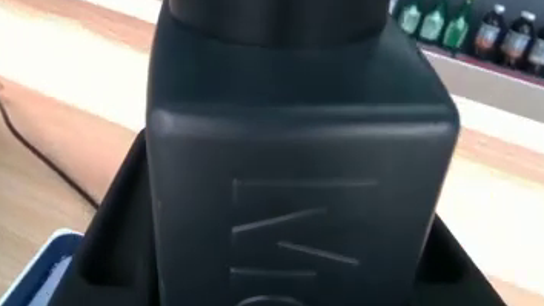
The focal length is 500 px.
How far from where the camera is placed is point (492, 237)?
0.501 meters

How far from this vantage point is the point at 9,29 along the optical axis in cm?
58.6

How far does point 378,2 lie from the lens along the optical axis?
0.071m

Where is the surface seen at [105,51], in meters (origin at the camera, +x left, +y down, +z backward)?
(0.187, -0.113, -0.550)

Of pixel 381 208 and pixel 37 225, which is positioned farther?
pixel 37 225

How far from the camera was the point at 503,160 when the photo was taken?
0.467 m

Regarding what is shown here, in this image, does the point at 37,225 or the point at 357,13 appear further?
the point at 37,225

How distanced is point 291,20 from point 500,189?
1.518 ft

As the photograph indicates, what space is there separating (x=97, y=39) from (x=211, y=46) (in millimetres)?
526

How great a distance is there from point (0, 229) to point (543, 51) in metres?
1.820

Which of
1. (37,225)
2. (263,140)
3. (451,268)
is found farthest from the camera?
(37,225)

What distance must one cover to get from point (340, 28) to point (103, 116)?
1.817 feet

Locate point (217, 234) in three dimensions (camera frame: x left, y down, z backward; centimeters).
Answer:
(0.7, 1.1, -6.5)

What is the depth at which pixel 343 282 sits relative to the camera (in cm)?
7.1

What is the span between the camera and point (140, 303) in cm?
7.3

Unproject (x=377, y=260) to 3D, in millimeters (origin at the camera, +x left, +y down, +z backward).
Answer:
(-14, 14, -69)

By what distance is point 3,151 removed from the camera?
1.513 ft

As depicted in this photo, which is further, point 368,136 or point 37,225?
point 37,225

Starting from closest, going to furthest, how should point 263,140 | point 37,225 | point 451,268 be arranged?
point 263,140 → point 451,268 → point 37,225

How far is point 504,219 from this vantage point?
490 mm

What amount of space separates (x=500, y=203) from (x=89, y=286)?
0.473m

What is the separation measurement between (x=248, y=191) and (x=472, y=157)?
17.71 inches

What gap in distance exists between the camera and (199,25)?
6.9 centimetres
